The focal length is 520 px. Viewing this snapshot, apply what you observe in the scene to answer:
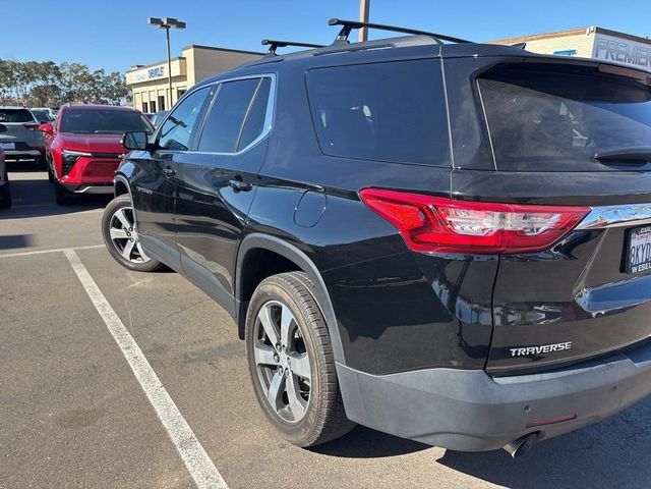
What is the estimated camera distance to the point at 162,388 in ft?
10.5

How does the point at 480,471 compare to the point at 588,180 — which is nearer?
the point at 588,180

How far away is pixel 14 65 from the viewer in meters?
67.1

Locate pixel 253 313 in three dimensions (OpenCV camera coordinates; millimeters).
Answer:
(-390, 373, 2828)

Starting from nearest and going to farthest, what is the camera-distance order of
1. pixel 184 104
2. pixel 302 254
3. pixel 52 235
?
pixel 302 254 < pixel 184 104 < pixel 52 235

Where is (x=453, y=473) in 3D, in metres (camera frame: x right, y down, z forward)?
(0.62, 1.11, 2.53)

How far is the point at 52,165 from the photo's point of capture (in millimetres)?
9906

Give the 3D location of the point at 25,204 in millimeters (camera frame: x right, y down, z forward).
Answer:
(-5538, -743, 9625)

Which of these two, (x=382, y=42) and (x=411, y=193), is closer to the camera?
(x=411, y=193)

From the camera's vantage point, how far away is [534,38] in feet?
72.2

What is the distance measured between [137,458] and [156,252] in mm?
2257

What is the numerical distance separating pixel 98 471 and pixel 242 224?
140cm

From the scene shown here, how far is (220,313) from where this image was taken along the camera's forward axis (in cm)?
446

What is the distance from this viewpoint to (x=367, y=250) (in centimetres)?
202

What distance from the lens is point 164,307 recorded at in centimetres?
457

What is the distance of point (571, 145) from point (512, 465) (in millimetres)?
1590

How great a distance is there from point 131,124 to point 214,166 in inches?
281

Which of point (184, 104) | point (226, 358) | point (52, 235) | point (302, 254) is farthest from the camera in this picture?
point (52, 235)

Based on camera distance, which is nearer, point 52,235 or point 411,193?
point 411,193

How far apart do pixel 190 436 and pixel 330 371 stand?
3.21 feet

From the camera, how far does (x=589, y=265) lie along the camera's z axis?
74.9 inches

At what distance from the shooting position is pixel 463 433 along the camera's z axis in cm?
188

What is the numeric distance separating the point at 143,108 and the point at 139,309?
56.4 m
